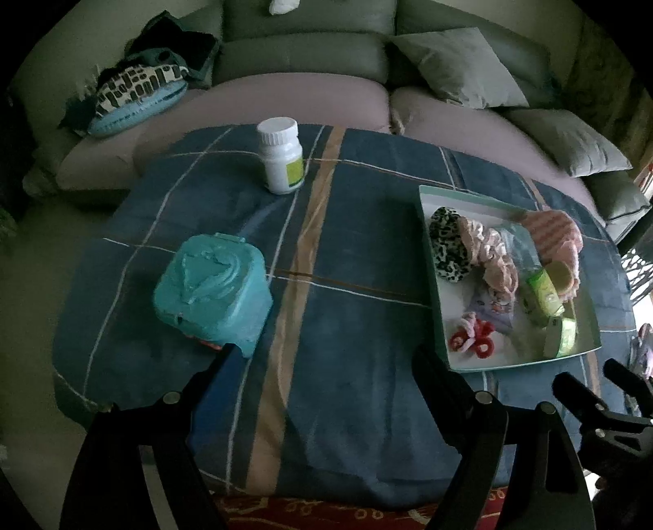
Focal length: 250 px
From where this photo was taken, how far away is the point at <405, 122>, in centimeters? 50.2
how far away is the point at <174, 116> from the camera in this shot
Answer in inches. 21.6
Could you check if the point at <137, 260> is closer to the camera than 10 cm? No
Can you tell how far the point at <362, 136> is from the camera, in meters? 0.402
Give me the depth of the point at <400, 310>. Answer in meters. 0.235
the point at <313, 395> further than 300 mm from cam No
